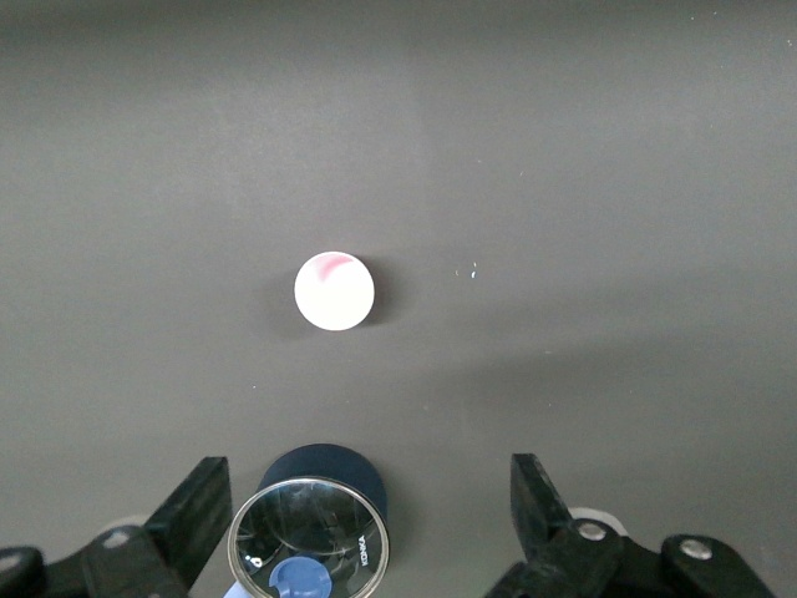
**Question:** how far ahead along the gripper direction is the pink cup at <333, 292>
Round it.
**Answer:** 31 centimeters from the fingertips.

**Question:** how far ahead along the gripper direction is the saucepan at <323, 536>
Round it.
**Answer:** 34 centimeters from the fingertips.

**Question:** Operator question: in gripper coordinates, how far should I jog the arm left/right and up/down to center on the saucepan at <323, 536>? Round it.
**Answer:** You'd move 8 centimeters left and 22 centimeters down.

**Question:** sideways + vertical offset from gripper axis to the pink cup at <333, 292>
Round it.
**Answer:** You'd go 6 centimeters left and 5 centimeters up.

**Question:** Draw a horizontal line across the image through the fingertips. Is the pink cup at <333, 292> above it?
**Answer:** Yes.

